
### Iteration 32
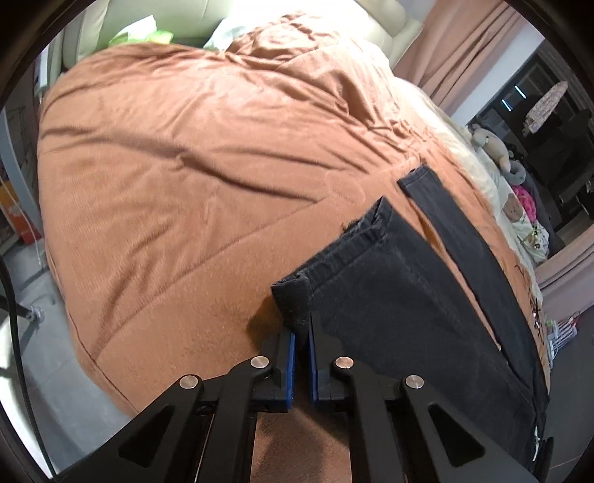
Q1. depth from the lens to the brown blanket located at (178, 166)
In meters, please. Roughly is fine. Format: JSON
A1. {"estimate_m": 0.14}


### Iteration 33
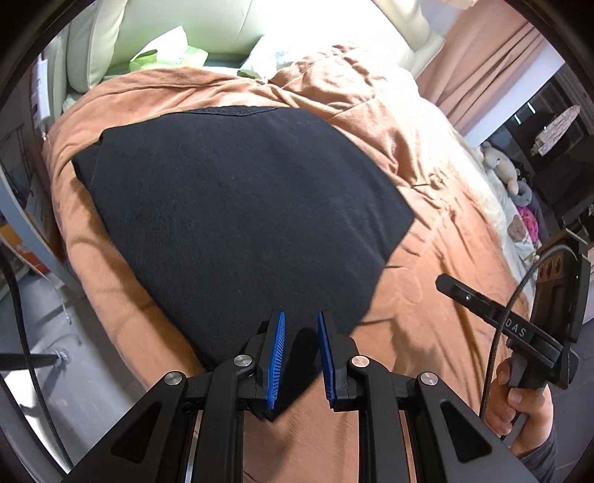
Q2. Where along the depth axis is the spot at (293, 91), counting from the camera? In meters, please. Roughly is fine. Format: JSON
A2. {"estimate_m": 0.33}

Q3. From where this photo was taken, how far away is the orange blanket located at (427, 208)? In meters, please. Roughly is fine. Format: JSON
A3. {"estimate_m": 0.40}

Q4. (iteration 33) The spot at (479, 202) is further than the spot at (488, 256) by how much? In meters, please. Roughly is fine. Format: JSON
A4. {"estimate_m": 0.21}

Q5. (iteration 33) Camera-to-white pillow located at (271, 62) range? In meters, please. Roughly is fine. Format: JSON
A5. {"estimate_m": 0.32}

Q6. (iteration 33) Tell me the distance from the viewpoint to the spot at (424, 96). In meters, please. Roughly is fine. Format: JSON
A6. {"estimate_m": 1.07}

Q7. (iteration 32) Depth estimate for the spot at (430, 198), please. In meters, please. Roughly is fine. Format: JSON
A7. {"estimate_m": 0.36}

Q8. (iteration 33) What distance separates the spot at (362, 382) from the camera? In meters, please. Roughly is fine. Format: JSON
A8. {"estimate_m": 0.07}

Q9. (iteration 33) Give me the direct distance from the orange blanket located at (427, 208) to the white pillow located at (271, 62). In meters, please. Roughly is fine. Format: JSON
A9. {"estimate_m": 0.43}

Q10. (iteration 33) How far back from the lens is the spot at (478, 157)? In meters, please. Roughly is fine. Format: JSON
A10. {"estimate_m": 0.95}

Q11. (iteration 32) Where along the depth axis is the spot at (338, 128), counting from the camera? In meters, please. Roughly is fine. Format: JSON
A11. {"estimate_m": 0.34}

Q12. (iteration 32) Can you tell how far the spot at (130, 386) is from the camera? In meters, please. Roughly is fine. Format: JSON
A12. {"estimate_m": 0.08}

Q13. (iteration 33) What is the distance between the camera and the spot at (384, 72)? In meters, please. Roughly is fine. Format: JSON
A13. {"estimate_m": 0.32}

